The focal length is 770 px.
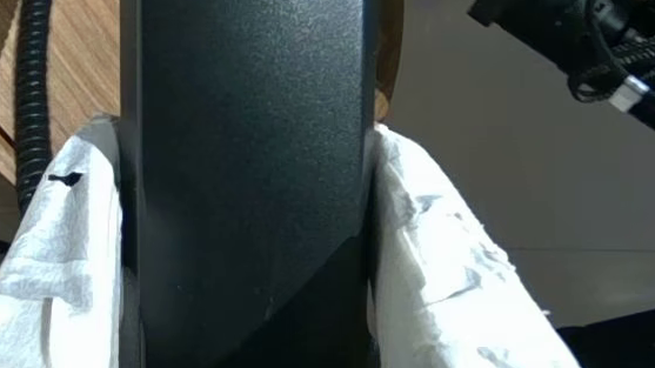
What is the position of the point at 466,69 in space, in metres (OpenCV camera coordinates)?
(0.198, -0.168, 1.192)

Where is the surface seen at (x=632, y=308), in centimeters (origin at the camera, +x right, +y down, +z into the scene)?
(35.3, 14.9, 99.4)

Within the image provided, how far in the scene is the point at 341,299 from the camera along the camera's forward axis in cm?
9.8

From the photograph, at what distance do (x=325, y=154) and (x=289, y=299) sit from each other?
0.019 meters

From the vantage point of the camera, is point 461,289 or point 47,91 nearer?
point 461,289

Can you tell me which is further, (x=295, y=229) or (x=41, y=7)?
(x=41, y=7)

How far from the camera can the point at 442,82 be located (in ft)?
3.991

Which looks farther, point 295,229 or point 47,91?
point 47,91

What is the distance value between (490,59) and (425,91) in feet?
0.387

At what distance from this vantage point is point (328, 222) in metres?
0.097

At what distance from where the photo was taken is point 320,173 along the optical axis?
0.096m

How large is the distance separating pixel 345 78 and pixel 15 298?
0.047 metres

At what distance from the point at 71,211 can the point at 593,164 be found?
1.026m

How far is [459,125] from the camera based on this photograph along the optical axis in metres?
1.190

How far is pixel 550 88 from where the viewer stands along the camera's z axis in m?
1.089

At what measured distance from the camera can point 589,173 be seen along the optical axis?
104.8 cm

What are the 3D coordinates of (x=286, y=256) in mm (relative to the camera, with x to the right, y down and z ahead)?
(-5, 9, 96)

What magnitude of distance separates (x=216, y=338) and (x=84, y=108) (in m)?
0.361

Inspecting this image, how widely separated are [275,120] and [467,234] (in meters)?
0.026

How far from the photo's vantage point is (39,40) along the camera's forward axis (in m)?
0.387

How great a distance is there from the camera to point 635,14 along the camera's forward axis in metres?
0.464
